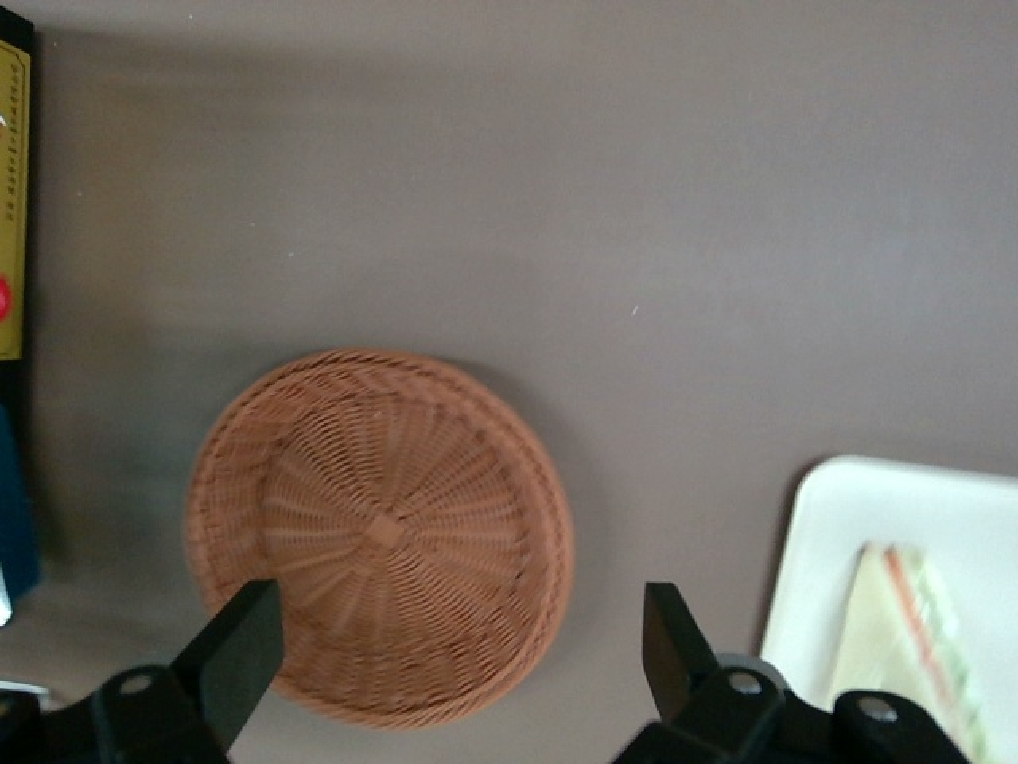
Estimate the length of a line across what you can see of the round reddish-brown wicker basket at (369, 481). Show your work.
Physical size ≈ 29.0 cm
Opposite edges: (256, 384), (511, 687)
Size in pixels = √((511 − 256)² + (687 − 384)²) = 396 px
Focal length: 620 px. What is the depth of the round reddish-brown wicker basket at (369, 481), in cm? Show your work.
Depth = focal length × physical size ÷ size in pixels = 620 × 29.0 ÷ 396 = 45.4 cm
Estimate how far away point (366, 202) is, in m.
0.465
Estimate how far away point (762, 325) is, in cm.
44.8
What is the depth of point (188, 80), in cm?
46.6
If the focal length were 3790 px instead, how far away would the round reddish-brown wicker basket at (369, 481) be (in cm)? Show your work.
Depth = focal length × physical size ÷ size in pixels = 3790 × 29.0 ÷ 396 = 277.6 cm
